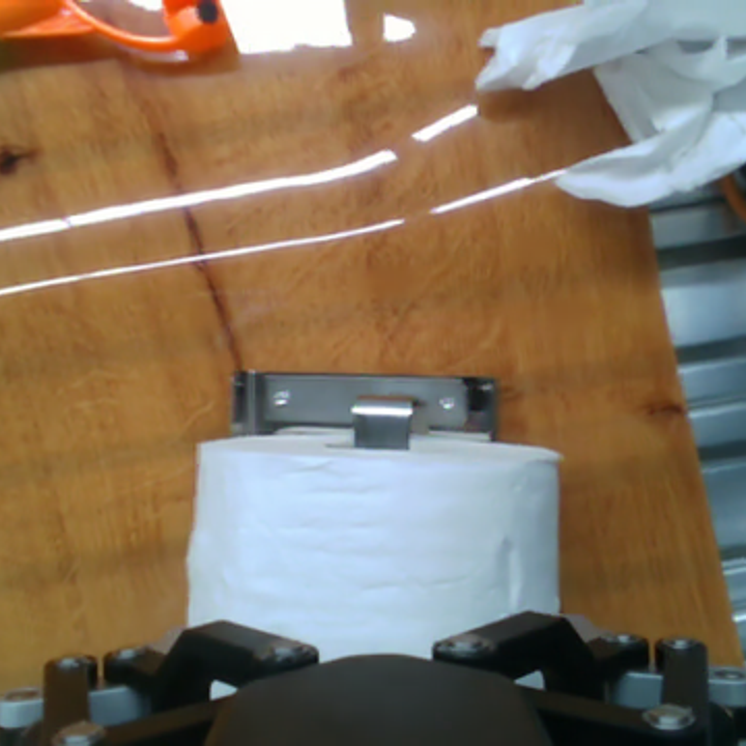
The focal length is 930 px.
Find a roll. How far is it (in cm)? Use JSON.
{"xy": [369, 550], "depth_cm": 24.7}
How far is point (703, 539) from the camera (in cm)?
36.5
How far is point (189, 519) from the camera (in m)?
0.365
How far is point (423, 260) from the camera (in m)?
0.369
